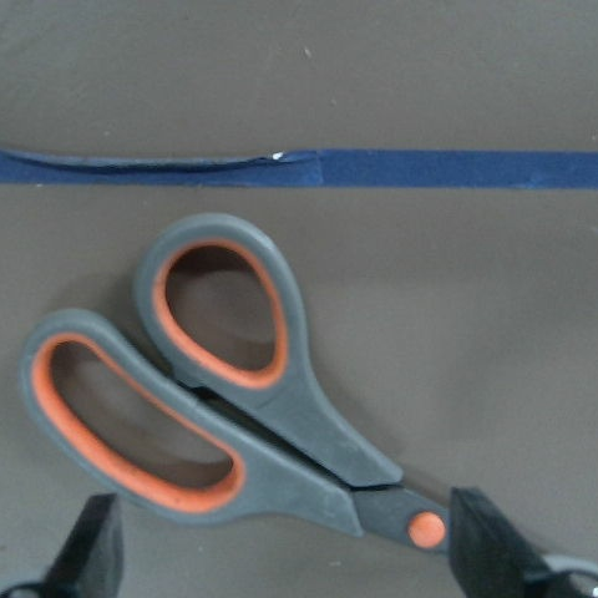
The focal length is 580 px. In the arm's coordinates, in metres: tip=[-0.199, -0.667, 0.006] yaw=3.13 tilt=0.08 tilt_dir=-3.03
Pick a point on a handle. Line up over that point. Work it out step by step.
Handle: pixel (265, 480)
Spot straight below the gripper: (282, 508)
Offset right in the image ≈ -0.005 m
Offset up in the image ≈ 0.010 m
Image right, in the arm's axes = (cos(yaw), sin(yaw)) = (cos(3.13), sin(3.13)) = (-1.000, 0.012)
Image up, in the arm's axes = (-sin(yaw), cos(yaw)) = (-0.012, -1.000)
Move = offset right × image right + offset up × image up = -0.005 × (-1.000, 0.012) + 0.010 × (-0.012, -1.000) = (0.005, -0.010) m
Goal = tip + move = (-0.199, -0.667) + (0.005, -0.010) = (-0.194, -0.677) m
Length of the move = √(0.005² + (-0.010)²) = 0.011 m
Lined up to begin with (within 0.02 m)? 0.011 < 0.02, so yes
